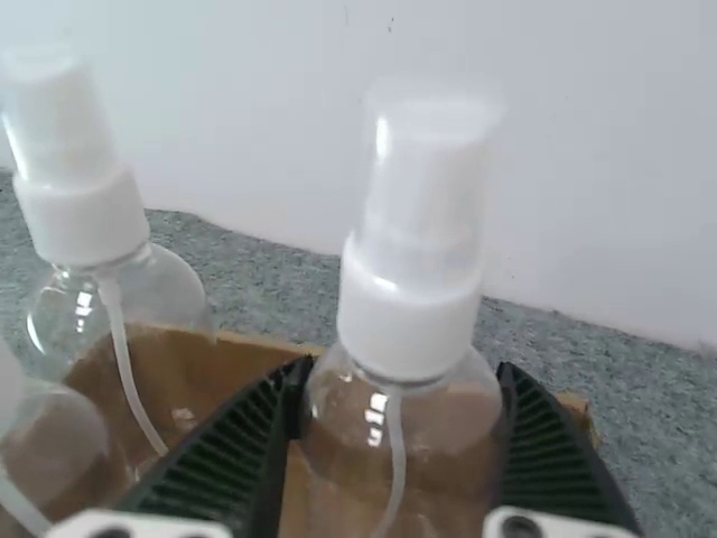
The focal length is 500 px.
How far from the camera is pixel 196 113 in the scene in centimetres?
31.2

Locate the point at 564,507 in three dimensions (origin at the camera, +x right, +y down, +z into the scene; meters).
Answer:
(0.031, 0.037, 0.080)

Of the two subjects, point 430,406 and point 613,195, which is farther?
point 613,195

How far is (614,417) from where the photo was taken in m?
0.228

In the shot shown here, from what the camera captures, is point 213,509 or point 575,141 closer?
point 213,509

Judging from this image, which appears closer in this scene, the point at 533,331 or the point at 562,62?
the point at 562,62

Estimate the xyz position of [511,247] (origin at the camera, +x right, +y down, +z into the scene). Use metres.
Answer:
(0.078, -0.013, 0.279)

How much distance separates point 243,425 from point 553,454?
5.8 centimetres

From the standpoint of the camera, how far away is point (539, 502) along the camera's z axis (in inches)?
3.18

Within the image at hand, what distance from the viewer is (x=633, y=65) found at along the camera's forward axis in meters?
0.212

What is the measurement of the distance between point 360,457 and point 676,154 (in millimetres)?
203

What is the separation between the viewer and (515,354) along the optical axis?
0.257 metres

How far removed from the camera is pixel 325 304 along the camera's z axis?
285 millimetres

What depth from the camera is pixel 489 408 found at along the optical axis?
0.347 ft

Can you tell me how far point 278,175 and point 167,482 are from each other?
252mm

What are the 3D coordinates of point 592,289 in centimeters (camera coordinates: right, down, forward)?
(12.1, 1.1, 27.5)

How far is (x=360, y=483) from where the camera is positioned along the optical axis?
0.106 metres

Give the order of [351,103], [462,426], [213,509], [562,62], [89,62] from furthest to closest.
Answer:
[89,62]
[351,103]
[562,62]
[462,426]
[213,509]

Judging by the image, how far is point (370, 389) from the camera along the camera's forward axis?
0.104m

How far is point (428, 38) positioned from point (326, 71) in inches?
2.25

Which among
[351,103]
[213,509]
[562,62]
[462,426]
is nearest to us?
[213,509]

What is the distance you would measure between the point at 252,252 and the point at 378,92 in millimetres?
130

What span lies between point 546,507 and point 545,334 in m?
0.203
